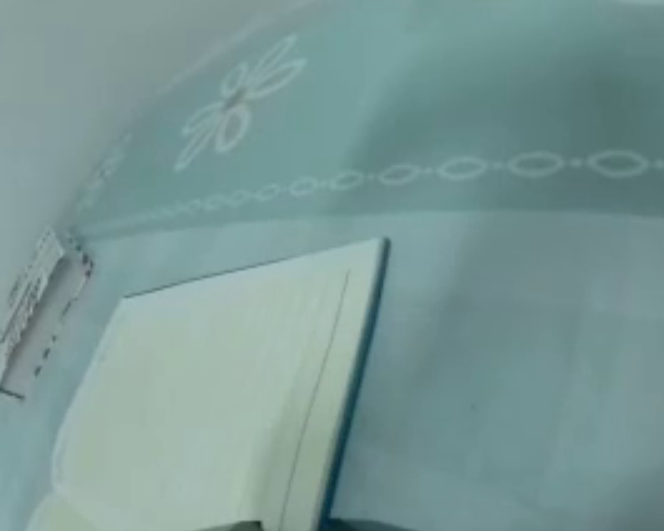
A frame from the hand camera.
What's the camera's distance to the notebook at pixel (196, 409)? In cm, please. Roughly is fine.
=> approx. 16 cm
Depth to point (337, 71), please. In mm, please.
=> approx. 252 mm
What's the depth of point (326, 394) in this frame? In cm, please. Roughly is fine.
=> approx. 13 cm
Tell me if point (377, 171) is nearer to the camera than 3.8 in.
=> no
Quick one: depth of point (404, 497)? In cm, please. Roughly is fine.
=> approx. 9 cm
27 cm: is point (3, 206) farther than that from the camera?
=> yes
